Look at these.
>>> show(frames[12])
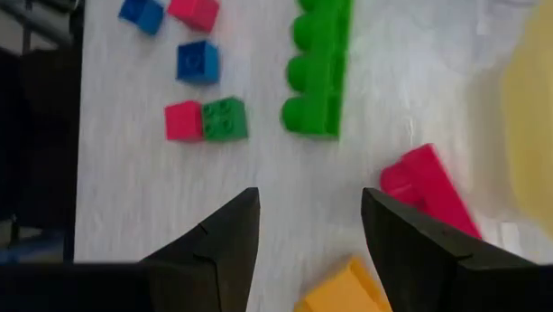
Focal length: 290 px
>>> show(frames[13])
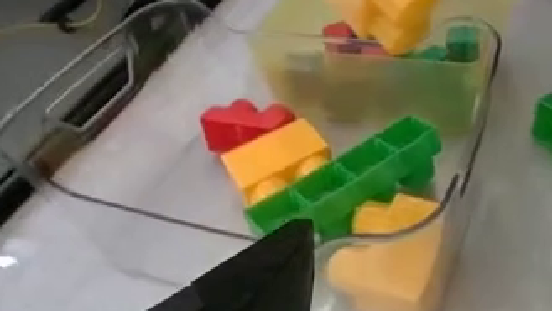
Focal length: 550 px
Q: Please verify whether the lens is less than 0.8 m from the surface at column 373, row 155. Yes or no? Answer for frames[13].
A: yes
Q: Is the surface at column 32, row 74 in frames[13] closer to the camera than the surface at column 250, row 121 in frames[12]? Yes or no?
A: no
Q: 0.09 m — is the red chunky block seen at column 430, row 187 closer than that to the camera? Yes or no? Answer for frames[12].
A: no
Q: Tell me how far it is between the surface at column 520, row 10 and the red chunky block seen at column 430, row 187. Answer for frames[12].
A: 0.132 m
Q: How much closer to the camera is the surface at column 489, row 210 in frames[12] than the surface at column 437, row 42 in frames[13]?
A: 0.262 m
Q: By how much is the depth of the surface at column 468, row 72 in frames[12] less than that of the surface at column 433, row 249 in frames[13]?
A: 0.086 m
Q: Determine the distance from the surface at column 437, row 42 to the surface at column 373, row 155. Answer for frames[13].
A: 0.160 m
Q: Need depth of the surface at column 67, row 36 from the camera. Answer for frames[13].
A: 2.893 m
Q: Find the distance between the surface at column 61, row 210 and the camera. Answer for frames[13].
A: 0.441 m
